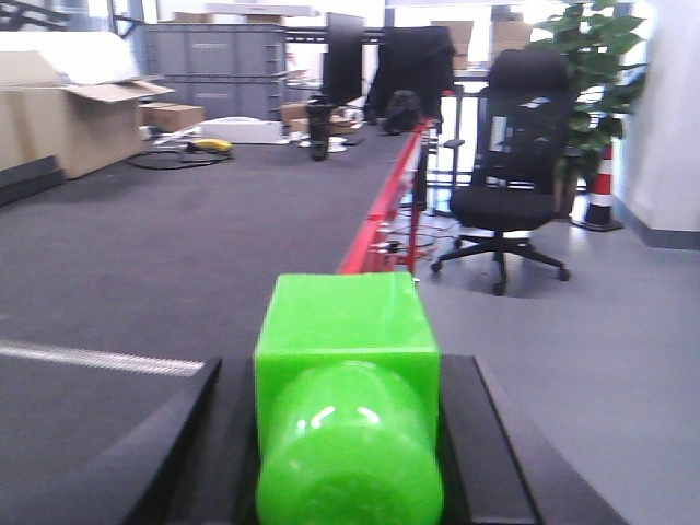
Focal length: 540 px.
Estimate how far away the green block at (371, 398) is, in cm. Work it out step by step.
Physical span ≈ 3.2 cm
Opposite edges: (256, 400), (439, 398)
Span in the image = sqrt((439 - 256)^2 + (400 - 398)^2) = 183 px
Distance from the camera = focal length * physical span / span in the image = 540 * 3.2 / 183 = 9.4 cm
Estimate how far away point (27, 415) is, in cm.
58.9
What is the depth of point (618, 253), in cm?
284.6
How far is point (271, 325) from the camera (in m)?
0.102
